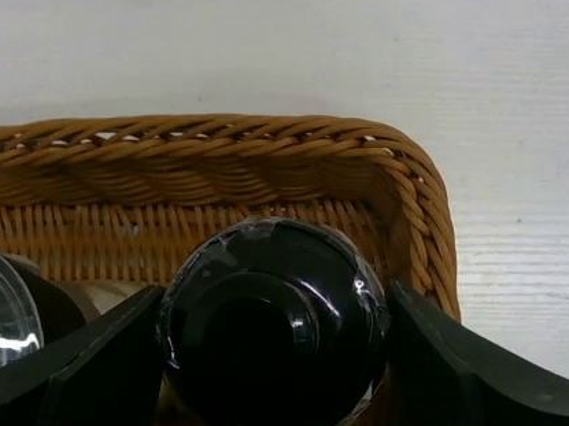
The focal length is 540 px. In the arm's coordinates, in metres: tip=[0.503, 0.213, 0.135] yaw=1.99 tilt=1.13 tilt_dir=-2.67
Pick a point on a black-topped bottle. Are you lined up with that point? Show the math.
Black-topped bottle: pixel (272, 326)
Going straight down, the gripper lands at: (276, 296)
Offset right in the image ~ 0.004 m
Offset up in the image ~ -0.011 m
Image right, in the arm's axes = (cos(yaw), sin(yaw)) = (cos(1.99), sin(1.99)) = (-0.407, 0.913)
Image up, in the arm's axes = (-sin(yaw), cos(yaw)) = (-0.913, -0.407)
Move = offset right * image right + offset up * image up = 0.004 * (-0.407, 0.913) + (-0.011) * (-0.913, -0.407) = (0.008, 0.008) m
Target = tip + move = (0.503, 0.213) + (0.008, 0.008) = (0.511, 0.221) m
Length of the move = sqrt(0.008**2 + 0.008**2) = 0.011 m
Lined up (within 0.02 m)? 0.011 < 0.02, so yes
